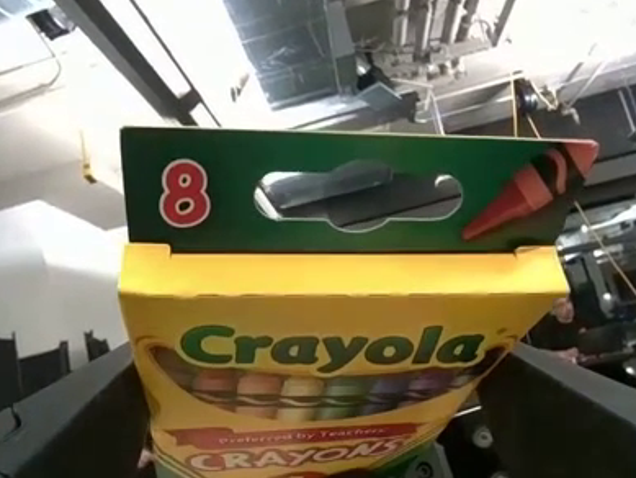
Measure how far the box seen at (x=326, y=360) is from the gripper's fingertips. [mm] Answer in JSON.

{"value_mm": 17}

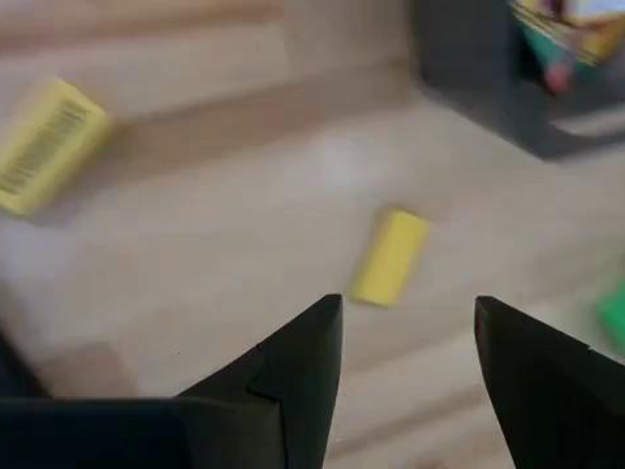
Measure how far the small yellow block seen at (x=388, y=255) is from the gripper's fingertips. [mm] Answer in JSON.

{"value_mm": 118}

